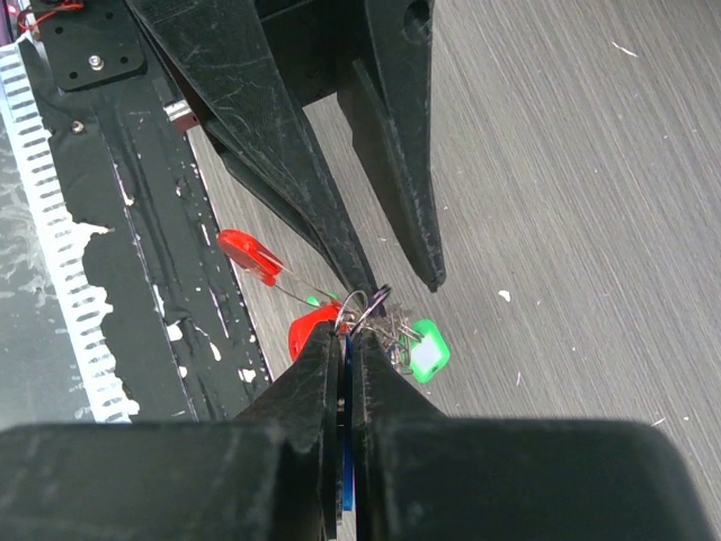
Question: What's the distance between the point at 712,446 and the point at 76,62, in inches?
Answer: roughly 23.0 inches

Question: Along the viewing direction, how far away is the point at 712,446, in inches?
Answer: roughly 14.8 inches

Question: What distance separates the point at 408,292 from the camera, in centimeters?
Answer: roughly 37.9 centimeters

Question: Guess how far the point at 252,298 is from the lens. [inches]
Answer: roughly 14.6 inches

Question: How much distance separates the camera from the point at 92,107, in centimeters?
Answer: roughly 38.0 centimeters

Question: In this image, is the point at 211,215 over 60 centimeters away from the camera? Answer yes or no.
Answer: no

